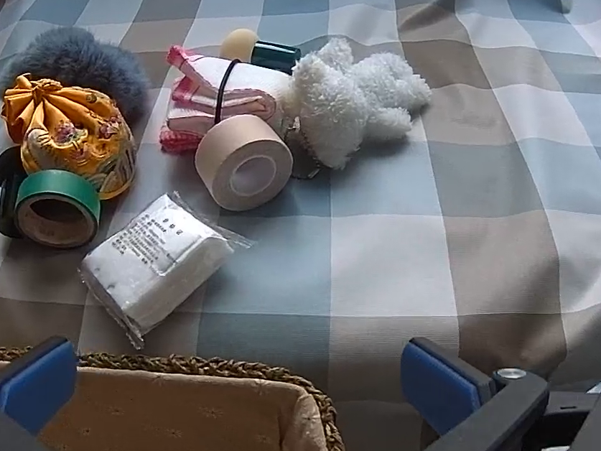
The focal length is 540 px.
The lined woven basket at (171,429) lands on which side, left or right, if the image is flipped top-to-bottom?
Left
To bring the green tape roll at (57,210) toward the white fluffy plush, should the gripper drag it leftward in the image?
No
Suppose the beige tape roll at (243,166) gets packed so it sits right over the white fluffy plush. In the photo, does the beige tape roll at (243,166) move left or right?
Right
